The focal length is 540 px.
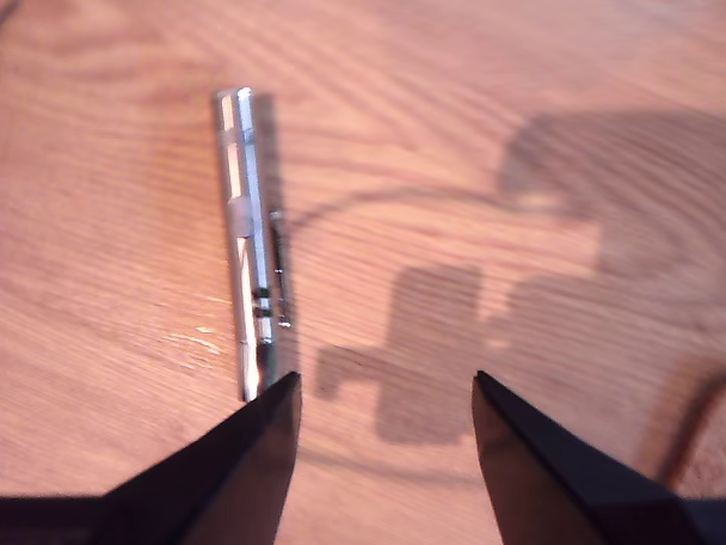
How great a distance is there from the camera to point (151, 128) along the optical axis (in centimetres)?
20.9

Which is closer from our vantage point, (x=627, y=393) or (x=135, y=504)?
(x=135, y=504)

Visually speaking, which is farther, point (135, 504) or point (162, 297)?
point (162, 297)

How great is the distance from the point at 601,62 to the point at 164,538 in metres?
0.21

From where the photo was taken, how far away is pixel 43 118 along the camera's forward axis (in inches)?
8.31

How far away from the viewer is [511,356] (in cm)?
20.3

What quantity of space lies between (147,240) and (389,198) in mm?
93

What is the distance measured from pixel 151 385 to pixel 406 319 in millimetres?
100

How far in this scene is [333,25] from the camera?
0.679 feet

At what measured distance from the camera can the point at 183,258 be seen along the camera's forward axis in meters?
0.21

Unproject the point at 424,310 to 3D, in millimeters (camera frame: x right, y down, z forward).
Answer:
(23, 14, 205)

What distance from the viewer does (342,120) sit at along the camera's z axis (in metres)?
0.21

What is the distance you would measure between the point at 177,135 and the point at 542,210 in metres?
0.14

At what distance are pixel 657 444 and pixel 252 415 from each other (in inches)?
6.50

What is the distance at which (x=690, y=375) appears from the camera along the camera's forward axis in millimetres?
200

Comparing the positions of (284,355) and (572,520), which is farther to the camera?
(284,355)

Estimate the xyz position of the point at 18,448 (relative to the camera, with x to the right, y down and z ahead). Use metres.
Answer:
(-0.131, 0.067, 0.212)

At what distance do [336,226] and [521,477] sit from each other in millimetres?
127

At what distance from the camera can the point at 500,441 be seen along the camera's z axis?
108 mm

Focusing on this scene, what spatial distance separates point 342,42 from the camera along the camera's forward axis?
0.21 meters

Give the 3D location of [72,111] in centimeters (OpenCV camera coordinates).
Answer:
(-11.0, -6.1, 21.1)
